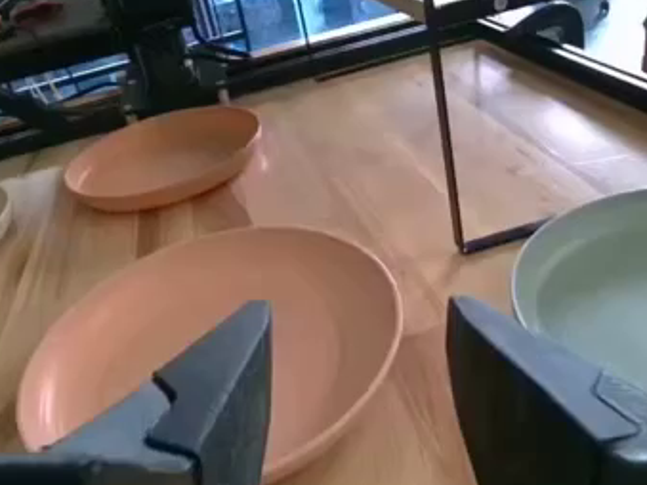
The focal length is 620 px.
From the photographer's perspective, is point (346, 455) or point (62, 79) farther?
point (62, 79)

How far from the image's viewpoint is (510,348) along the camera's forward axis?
0.085 m

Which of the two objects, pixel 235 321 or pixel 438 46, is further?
pixel 438 46

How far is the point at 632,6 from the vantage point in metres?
3.380

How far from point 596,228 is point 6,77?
953mm

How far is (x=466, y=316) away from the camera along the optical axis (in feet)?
0.321

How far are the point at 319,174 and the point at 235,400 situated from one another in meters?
0.441

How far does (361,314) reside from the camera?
1.094ft

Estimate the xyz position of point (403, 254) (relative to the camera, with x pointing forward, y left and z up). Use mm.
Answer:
(391, -50, -7)

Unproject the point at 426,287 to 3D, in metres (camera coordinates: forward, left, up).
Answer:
(0.361, -0.059, -0.025)

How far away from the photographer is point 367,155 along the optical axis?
1.709 ft

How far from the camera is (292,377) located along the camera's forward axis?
319 mm

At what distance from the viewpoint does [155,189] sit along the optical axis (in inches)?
19.49

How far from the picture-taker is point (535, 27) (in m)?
0.662

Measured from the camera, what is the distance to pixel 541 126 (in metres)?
0.505

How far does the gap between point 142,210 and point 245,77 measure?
277 millimetres

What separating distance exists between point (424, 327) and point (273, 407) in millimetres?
90

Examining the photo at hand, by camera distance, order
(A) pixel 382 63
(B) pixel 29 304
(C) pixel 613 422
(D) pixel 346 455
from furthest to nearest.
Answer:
(A) pixel 382 63, (B) pixel 29 304, (D) pixel 346 455, (C) pixel 613 422

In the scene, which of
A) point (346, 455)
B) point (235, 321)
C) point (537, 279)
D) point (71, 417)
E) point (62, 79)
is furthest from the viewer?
point (62, 79)

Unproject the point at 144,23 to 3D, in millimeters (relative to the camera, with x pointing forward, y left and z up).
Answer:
(663, 197, 240)

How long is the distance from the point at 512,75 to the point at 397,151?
0.184 metres

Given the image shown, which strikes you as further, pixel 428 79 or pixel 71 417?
pixel 428 79

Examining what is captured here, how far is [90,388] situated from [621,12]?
147.09 inches
